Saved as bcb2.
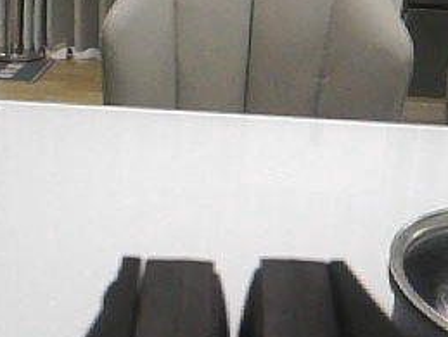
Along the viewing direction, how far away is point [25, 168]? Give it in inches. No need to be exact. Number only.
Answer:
29
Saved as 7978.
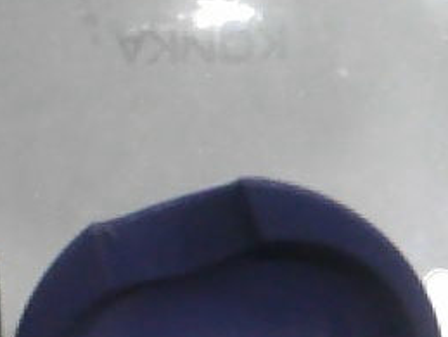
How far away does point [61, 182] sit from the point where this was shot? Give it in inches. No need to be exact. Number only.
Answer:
7
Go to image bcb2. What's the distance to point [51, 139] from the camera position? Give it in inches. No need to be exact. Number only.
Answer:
32
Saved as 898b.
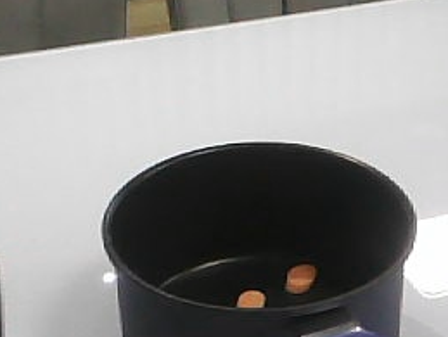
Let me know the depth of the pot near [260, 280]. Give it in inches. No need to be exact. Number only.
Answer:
22
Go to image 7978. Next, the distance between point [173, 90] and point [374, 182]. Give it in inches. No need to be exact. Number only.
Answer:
2
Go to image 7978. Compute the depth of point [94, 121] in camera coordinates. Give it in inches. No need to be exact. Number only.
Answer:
7
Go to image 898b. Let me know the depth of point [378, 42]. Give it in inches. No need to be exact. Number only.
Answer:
37
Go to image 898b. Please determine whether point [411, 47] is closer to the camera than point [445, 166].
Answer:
No
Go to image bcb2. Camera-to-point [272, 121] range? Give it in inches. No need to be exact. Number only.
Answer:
36
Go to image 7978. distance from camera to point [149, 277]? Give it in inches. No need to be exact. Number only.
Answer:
5
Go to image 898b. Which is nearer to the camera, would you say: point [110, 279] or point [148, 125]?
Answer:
point [110, 279]
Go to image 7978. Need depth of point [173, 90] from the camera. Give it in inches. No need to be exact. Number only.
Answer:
7
